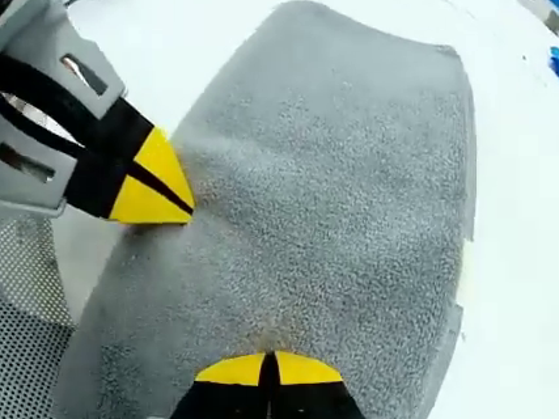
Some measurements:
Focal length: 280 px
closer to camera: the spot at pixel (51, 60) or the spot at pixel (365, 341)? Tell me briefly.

The spot at pixel (51, 60), I think.

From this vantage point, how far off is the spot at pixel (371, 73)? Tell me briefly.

About 7.3 in from the camera.

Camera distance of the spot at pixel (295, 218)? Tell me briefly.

Roughly 5.6 in.

